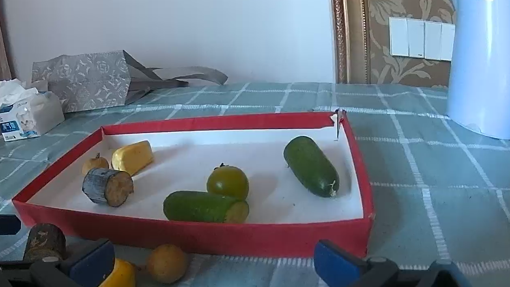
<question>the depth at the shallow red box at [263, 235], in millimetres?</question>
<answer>Looks like 185 mm.</answer>
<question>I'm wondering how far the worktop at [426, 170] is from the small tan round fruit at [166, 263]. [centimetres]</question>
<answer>About 27.0 cm apart.</answer>
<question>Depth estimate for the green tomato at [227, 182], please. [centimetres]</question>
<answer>24.5 cm, roughly.</answer>
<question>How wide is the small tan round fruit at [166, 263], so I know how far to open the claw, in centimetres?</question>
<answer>That'd be about 2.7 cm.</answer>
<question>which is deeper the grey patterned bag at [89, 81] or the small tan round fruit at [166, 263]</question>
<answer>That's the grey patterned bag.</answer>
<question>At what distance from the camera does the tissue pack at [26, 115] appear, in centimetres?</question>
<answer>It's roughly 52.0 cm from the lens.</answer>
